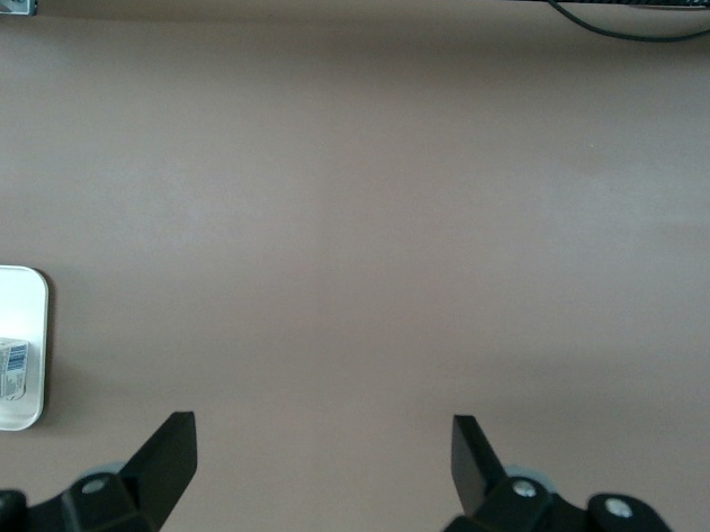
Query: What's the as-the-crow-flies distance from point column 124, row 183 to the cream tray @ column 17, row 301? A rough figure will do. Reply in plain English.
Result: ~21cm
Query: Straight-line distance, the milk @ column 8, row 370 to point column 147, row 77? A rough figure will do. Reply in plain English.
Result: ~42cm
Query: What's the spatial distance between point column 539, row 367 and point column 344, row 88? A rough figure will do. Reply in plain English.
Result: 45cm or so.
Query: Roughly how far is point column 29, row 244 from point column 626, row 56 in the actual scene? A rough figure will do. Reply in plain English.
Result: Best guess: 83cm.
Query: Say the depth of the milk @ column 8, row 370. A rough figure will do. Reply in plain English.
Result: Approximately 55cm.
